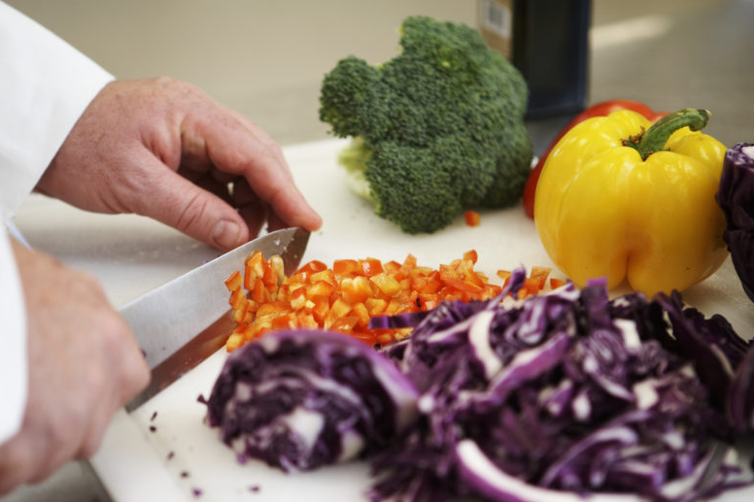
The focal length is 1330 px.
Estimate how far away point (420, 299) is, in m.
0.67
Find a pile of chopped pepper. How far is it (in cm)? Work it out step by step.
Location: (354, 294)
Edge pixels: (231, 303), (554, 280)
Size in pixels = √((554 − 231)² + (303 − 280)²) = 324 px
Physical size ≈ 16.3 cm
Distance = focal length × physical size / size in pixels = 1330 × 16.3 / 324 = 66.9 cm
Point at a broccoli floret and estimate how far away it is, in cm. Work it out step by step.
Location: (432, 125)
Edge pixels: (341, 59), (520, 195)
Size in pixels = √((520 − 341)² + (195 − 59)²) = 225 px
Physical size ≈ 13.4 cm
Distance = focal length × physical size / size in pixels = 1330 × 13.4 / 225 = 79.2 cm
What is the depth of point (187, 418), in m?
0.61
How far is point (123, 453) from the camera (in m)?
0.58
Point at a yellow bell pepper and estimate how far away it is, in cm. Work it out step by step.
Location: (634, 202)
Edge pixels: (534, 210), (714, 194)
Size in pixels = √((714 − 534)² + (210 − 194)²) = 181 px
Physical size ≈ 9.2 cm
Distance = focal length × physical size / size in pixels = 1330 × 9.2 / 181 = 67.6 cm
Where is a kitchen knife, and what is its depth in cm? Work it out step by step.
Location: (197, 309)
Edge pixels: (126, 405), (299, 228)
Size in pixels = √((299 − 126)² + (405 − 228)²) = 248 px
Physical size ≈ 12.3 cm
Distance = focal length × physical size / size in pixels = 1330 × 12.3 / 248 = 66.0 cm
